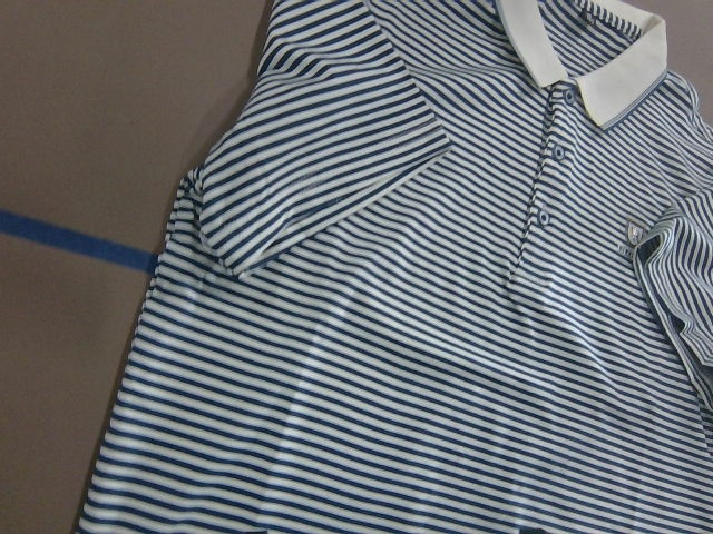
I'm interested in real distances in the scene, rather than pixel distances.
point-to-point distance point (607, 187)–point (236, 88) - 29 cm.
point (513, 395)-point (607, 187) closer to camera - Point (513, 395).
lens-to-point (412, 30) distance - 34 cm.
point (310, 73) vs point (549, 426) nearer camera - Point (310, 73).
